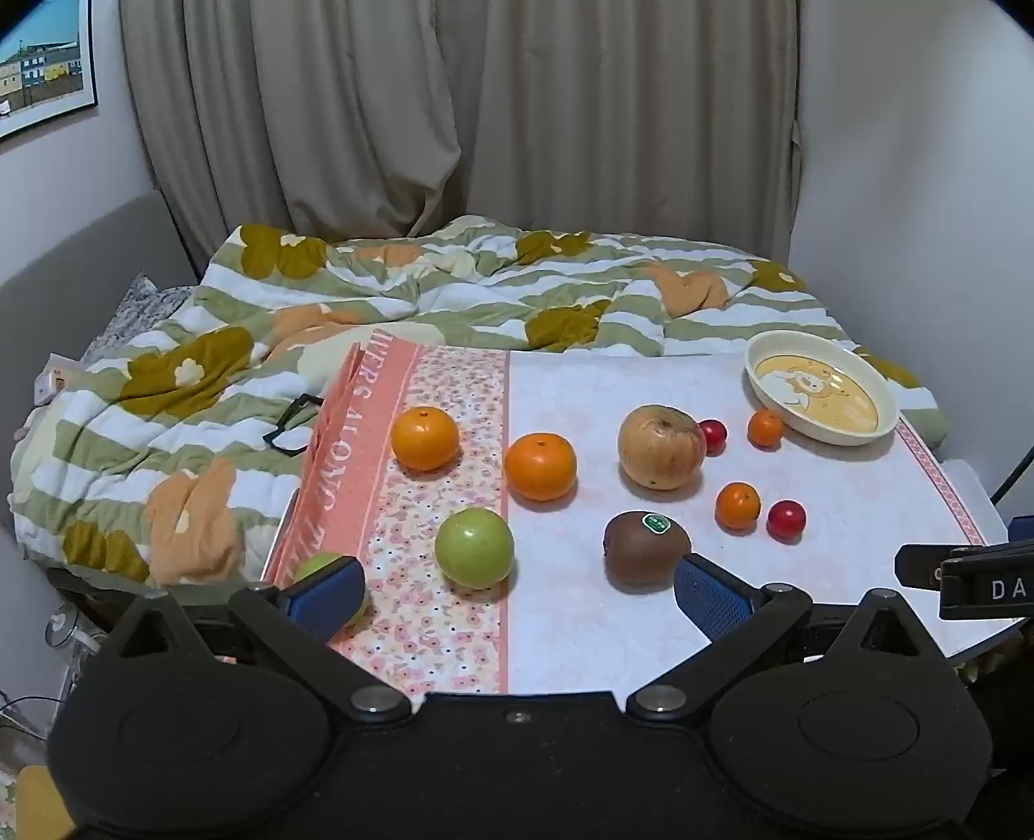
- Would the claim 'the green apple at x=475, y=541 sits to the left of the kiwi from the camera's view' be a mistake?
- no
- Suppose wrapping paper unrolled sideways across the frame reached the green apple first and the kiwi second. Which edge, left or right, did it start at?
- left
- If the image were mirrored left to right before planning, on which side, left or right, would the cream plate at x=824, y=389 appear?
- left
